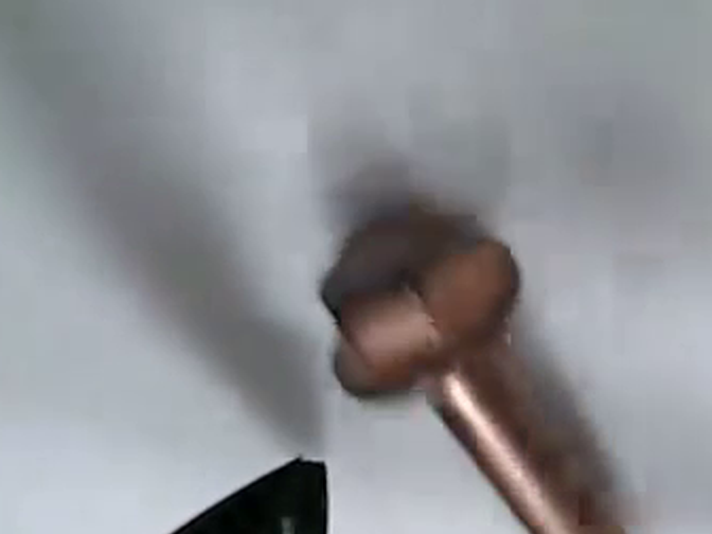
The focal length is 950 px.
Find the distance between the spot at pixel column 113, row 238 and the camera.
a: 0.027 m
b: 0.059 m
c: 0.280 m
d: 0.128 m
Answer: d
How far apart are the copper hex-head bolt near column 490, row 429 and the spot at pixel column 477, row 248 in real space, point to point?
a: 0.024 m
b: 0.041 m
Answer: a
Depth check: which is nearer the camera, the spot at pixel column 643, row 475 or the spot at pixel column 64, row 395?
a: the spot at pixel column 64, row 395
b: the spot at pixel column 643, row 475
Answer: b
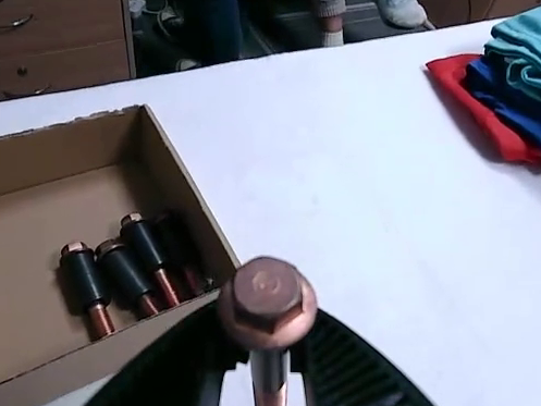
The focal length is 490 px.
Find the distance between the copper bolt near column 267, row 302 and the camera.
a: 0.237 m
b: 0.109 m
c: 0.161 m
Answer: b
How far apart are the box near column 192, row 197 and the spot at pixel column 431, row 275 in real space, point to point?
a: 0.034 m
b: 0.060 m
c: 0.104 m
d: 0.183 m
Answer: d
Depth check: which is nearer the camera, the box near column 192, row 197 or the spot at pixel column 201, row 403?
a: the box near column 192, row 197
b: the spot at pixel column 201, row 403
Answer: b
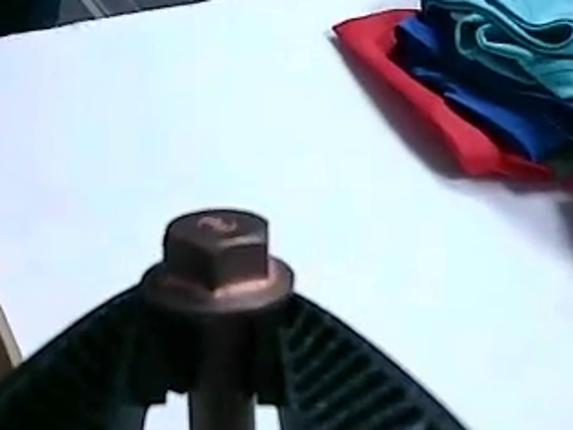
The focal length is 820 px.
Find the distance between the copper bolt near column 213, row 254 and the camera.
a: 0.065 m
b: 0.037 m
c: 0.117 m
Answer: c
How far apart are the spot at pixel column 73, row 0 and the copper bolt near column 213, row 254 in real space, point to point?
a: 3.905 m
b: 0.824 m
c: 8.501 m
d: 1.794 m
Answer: d
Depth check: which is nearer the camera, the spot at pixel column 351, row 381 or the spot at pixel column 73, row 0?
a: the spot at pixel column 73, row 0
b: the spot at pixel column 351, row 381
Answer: b
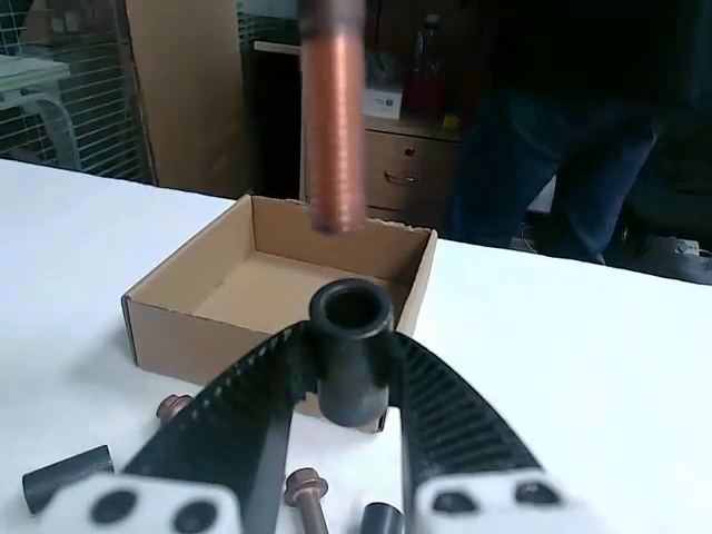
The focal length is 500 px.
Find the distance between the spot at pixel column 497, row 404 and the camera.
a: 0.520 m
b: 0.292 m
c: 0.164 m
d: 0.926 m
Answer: b
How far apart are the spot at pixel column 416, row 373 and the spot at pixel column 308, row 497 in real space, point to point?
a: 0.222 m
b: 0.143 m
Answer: b
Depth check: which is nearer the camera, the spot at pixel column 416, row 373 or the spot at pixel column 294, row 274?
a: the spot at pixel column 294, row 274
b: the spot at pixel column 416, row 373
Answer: b
